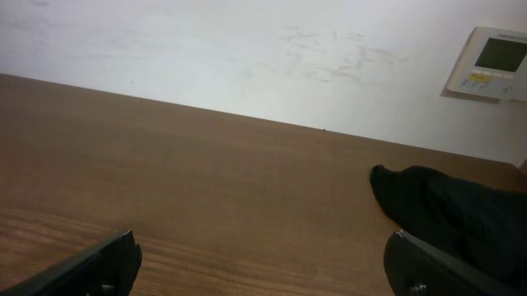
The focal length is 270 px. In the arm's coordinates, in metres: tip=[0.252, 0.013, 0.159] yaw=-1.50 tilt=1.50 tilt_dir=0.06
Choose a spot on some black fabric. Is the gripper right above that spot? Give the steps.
Black fabric: pixel (465, 216)
Going straight down, the gripper lands: below the image
Offset right in the image ≈ 0.318 m
Offset up in the image ≈ 0.224 m
Image right, in the arm's axes = (cos(yaw), sin(yaw)) = (cos(-1.50), sin(-1.50)) = (0.071, -0.997)
Image up, in the arm's axes = (-sin(yaw), cos(yaw)) = (0.997, 0.071)
Move = offset right * image right + offset up * image up = 0.318 * (0.071, -0.997) + 0.224 * (0.997, 0.071) = (0.246, -0.301) m
Goal = tip + move = (0.252, 0.013) + (0.246, -0.301) = (0.498, -0.288) m
Length of the move = sqrt(0.246^2 + (-0.301)^2) = 0.389 m
Lined up (within 0.02 m)? 0.389 >= 0.02, so no
